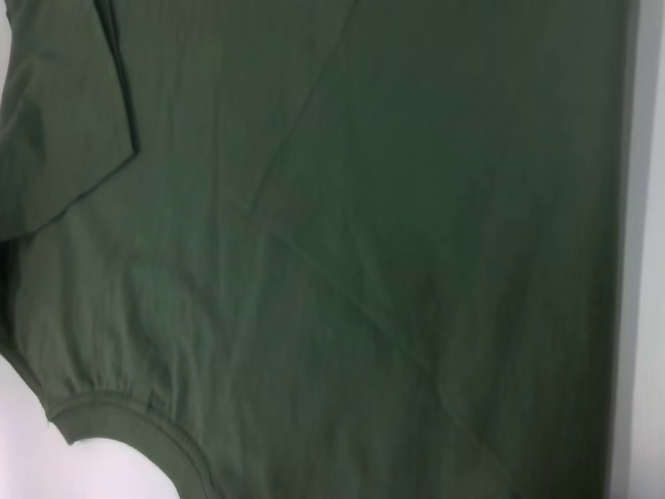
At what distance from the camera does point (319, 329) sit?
268 millimetres

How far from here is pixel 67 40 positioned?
431 mm

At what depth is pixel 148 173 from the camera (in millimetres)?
364

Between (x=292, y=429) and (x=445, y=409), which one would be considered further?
(x=292, y=429)

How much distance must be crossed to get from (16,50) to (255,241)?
0.998 feet

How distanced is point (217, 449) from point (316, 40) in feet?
0.648

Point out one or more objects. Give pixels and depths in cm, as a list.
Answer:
- shirt (365,260): 25.4 cm

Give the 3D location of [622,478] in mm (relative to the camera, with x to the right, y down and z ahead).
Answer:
(84, 67, 187)

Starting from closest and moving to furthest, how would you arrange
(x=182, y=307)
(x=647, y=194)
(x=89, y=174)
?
(x=647, y=194), (x=182, y=307), (x=89, y=174)

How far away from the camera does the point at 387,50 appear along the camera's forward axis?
253 millimetres

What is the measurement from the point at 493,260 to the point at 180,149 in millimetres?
197

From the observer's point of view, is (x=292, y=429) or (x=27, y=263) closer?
(x=292, y=429)

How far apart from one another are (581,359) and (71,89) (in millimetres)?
368

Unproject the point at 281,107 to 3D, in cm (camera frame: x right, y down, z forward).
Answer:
(-2.7, -6.7, 29.2)

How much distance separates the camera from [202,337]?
320 millimetres

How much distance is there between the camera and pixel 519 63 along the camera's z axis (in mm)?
215

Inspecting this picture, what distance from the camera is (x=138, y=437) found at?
353 mm

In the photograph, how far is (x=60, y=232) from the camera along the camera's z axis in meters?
0.427
